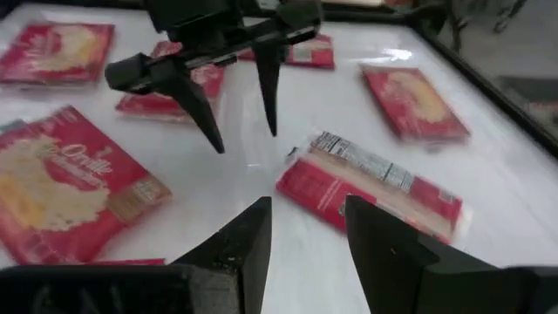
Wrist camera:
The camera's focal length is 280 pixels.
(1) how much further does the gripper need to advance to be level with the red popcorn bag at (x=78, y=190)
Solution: 4.0 inches
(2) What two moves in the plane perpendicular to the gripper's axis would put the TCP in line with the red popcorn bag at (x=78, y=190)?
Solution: left by 6.8 inches, down by 1.8 inches
